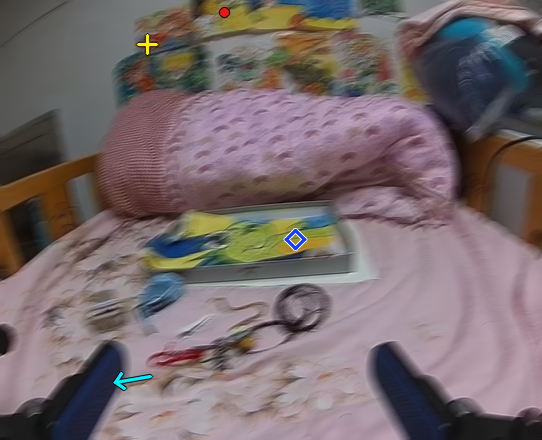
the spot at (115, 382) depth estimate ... 3 inches
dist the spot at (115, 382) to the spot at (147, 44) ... 62 inches
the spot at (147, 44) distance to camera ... 47 inches
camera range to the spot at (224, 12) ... 45 inches
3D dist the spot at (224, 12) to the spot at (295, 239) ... 48 inches
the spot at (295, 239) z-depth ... 23 inches
